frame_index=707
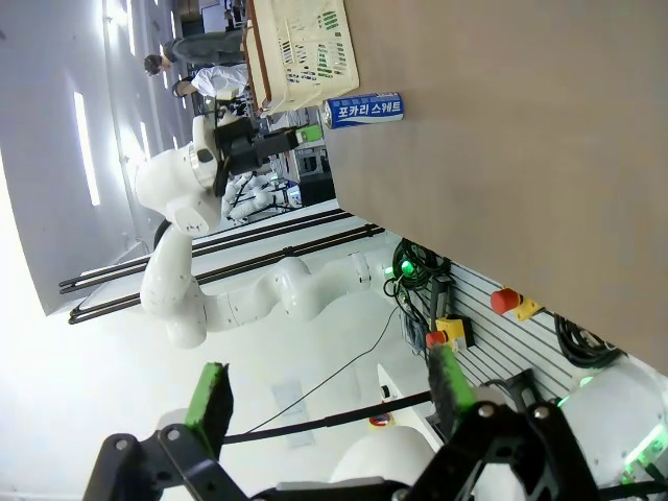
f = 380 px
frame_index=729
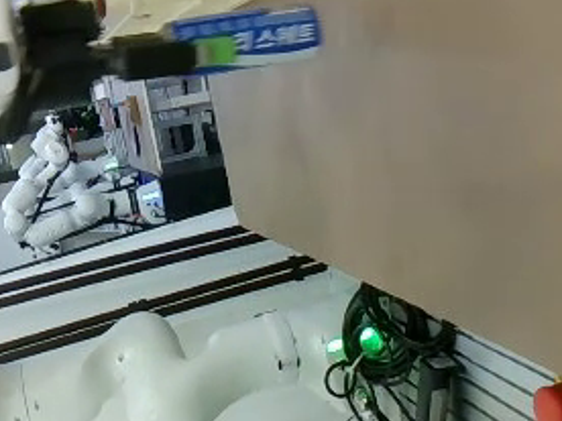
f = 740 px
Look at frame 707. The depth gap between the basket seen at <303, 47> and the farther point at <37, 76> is 110.7 cm.
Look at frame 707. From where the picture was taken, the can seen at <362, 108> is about 59.1 cm away.
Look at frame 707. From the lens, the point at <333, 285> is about 103.9 cm away.
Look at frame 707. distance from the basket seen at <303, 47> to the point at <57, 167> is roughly 237.7 cm
